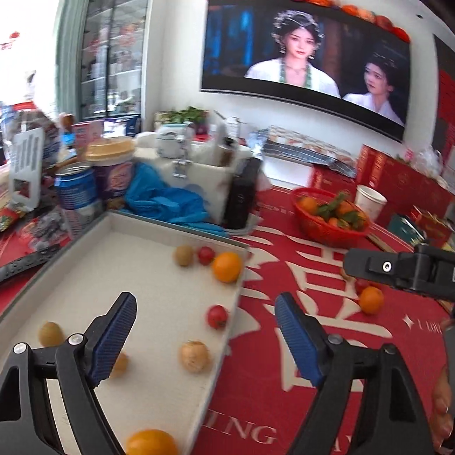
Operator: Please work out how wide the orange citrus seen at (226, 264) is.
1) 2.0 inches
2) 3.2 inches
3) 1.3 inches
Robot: 3
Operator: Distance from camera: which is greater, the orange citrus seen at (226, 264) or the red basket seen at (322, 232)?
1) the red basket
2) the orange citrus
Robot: 1
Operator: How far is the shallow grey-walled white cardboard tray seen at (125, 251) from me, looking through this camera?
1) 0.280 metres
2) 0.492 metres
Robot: 1
